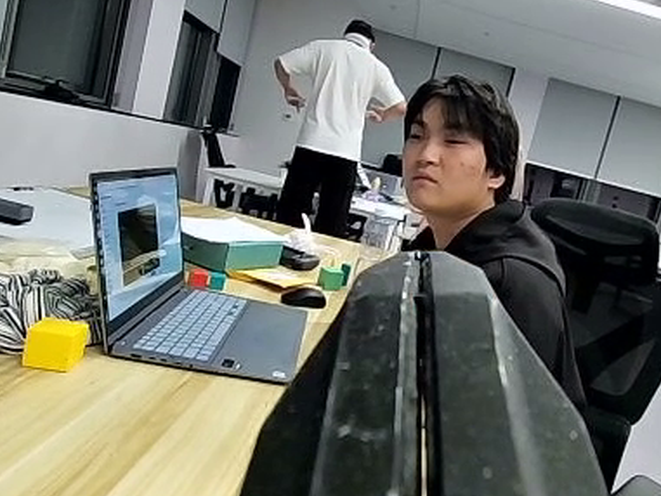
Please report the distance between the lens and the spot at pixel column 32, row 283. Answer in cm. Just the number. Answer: 85
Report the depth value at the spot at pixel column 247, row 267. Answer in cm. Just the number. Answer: 133
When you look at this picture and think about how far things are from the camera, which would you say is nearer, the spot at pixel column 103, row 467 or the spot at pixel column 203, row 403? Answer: spot at pixel column 103, row 467
